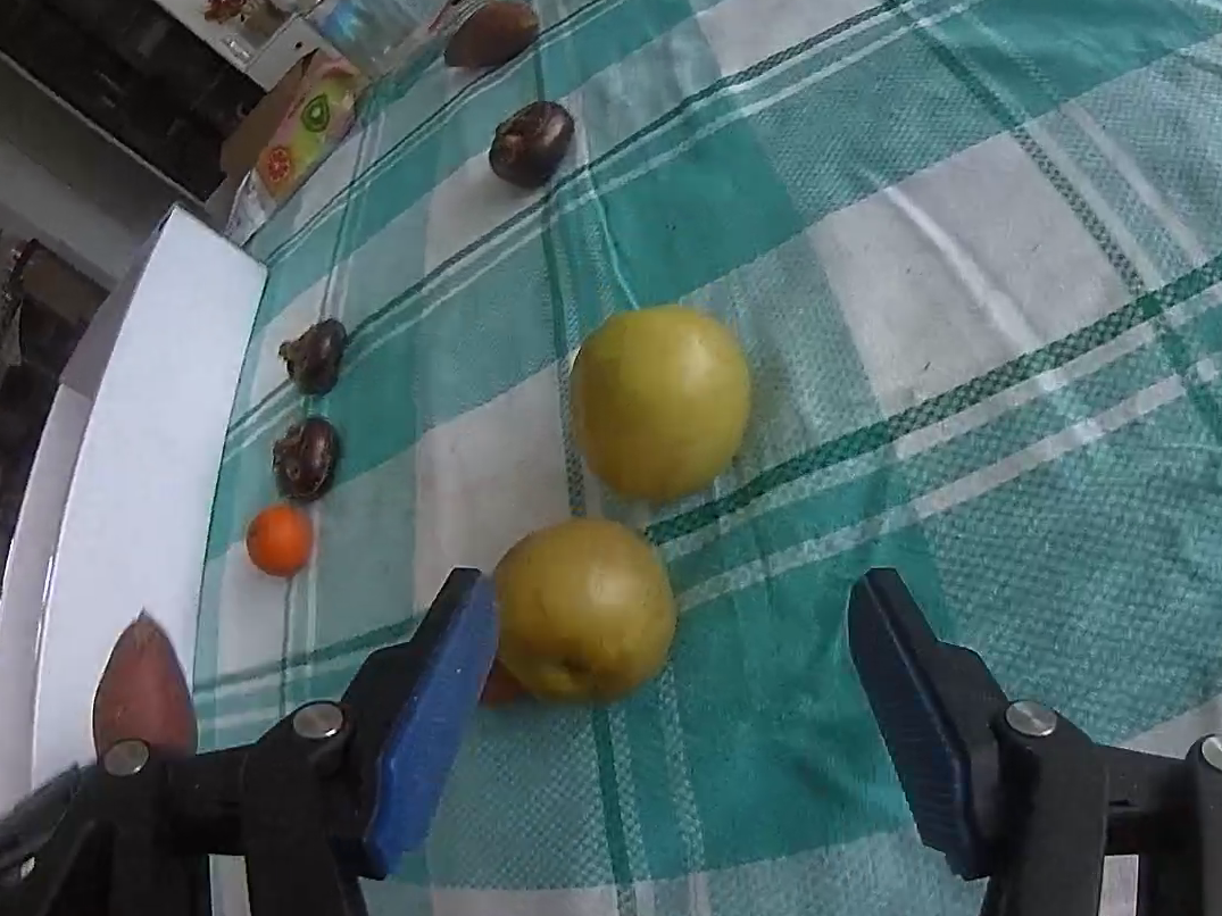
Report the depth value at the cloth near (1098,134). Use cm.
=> 17.5 centimeters from the camera.
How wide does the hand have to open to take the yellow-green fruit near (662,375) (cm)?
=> 4.7 centimeters or so.
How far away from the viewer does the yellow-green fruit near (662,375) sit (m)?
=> It's 0.170 meters away.
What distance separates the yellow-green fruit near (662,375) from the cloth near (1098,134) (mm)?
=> Somewhere around 153 millimeters.
